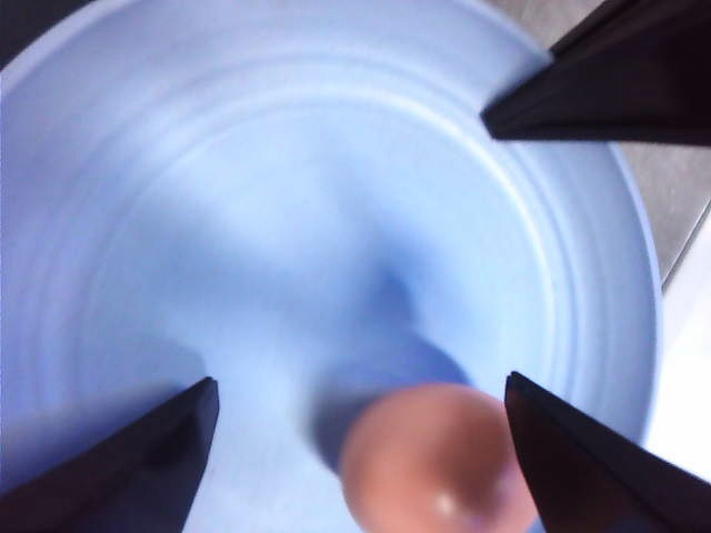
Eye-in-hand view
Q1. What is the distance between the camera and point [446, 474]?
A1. 11.5 cm

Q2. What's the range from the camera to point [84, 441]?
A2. 12.4 cm

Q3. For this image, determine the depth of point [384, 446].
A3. 12.2 cm

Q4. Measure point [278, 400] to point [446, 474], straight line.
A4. 5.9 cm

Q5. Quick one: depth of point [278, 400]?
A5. 15.3 cm

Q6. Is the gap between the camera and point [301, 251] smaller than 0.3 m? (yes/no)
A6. yes

